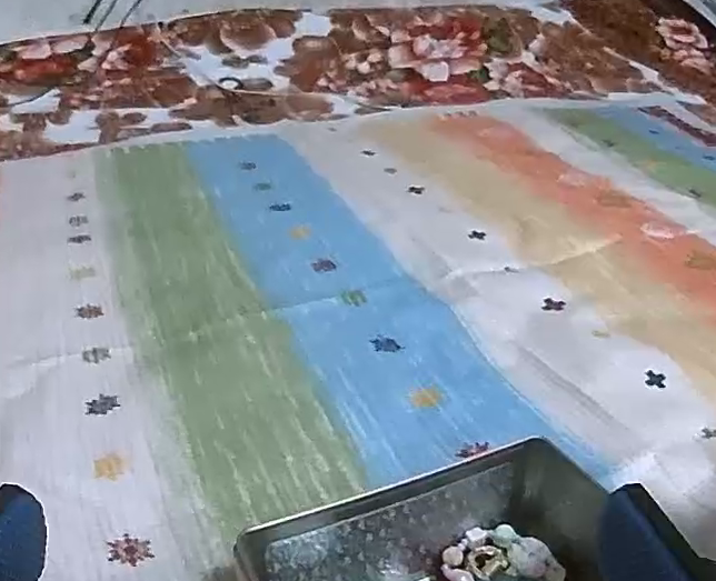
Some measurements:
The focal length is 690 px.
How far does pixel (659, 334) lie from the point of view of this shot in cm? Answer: 47.1 cm.
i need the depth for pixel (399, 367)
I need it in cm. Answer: 44.1 cm.
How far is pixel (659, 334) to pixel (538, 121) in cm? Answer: 52.6 cm.
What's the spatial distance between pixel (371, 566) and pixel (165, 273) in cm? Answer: 33.2 cm.
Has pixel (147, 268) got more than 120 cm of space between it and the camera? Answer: No.
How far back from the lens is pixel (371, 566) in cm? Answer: 27.8 cm.
